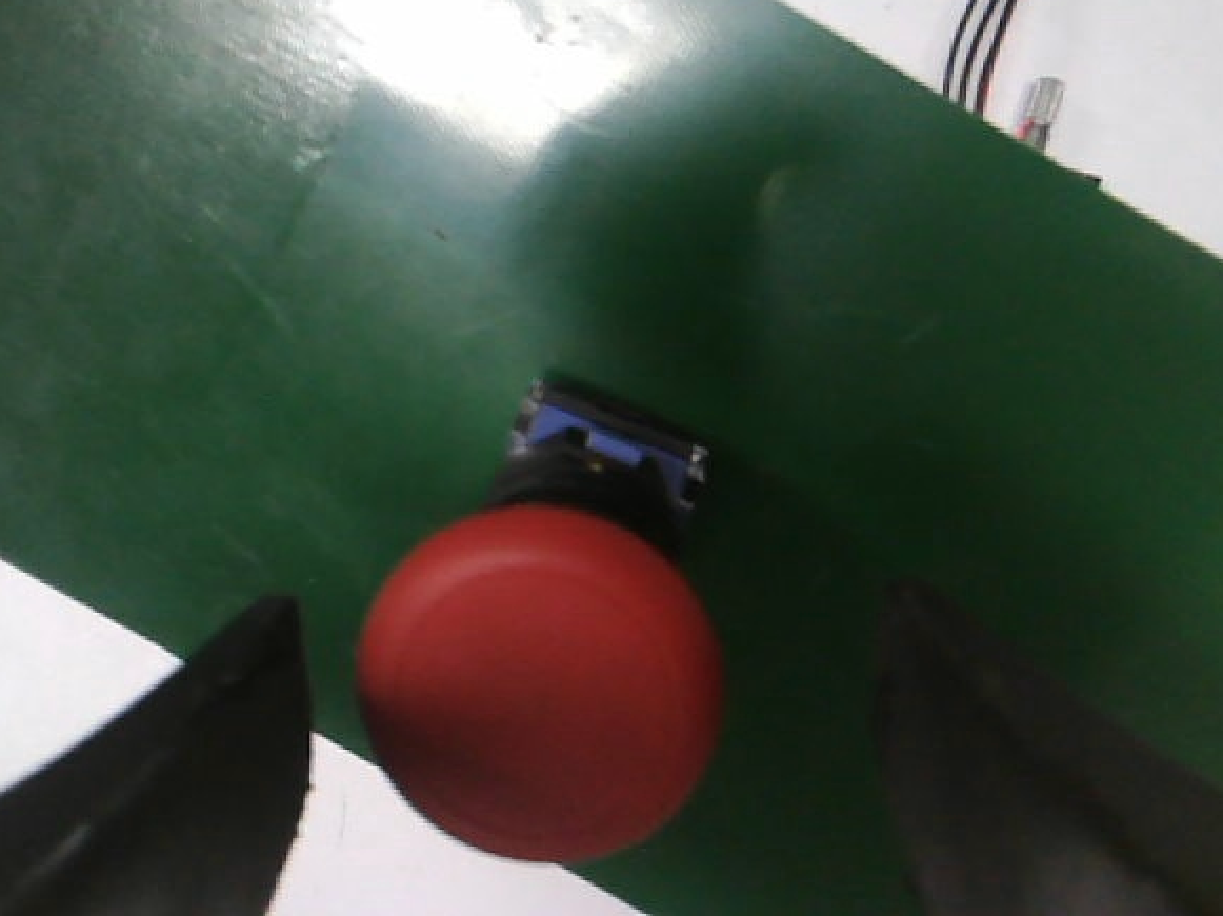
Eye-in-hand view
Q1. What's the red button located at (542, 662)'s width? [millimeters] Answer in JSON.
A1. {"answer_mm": 38}

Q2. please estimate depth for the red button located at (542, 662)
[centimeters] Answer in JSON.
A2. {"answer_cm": 10}

